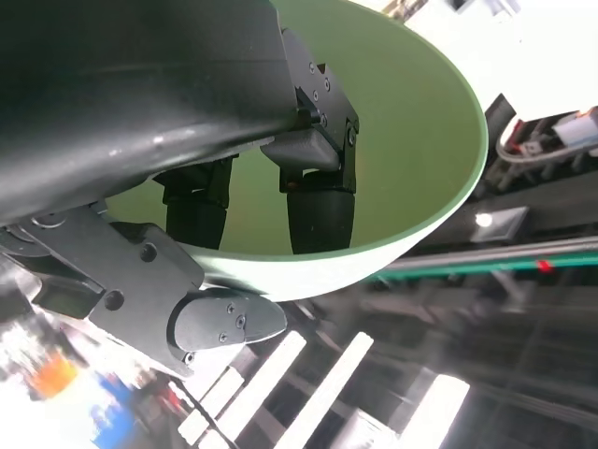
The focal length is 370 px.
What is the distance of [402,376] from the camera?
12.930ft

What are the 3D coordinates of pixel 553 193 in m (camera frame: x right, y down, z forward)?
(2.598, -0.340, 3.774)

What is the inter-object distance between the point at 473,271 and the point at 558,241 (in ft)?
3.10

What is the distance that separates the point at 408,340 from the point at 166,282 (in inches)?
174.86

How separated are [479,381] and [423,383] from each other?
533mm

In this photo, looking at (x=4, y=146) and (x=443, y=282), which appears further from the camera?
(x=443, y=282)

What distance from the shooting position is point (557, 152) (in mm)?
3983

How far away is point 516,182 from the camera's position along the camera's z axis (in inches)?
171.99

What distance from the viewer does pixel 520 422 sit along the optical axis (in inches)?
113.96

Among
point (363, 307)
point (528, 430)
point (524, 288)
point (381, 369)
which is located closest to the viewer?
point (528, 430)

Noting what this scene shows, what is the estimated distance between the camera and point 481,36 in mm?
1122

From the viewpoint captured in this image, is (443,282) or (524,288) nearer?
(524,288)

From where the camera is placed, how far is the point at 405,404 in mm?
3698

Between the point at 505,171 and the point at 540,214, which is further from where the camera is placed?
the point at 505,171

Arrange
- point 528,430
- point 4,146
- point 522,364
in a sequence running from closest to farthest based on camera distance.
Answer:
1. point 4,146
2. point 528,430
3. point 522,364

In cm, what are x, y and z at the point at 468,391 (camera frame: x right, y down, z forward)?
(152.7, 154.6, 337.7)

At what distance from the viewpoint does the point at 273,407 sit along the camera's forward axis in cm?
487.6

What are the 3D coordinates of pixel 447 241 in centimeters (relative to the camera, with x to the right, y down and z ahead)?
(181.3, 20.5, 465.5)

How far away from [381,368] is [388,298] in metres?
0.97

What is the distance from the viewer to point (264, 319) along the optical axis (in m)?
0.13

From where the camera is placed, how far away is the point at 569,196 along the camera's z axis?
3.60 metres

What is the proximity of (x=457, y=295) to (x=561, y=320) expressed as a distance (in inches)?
41.09

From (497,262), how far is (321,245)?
12.541 feet
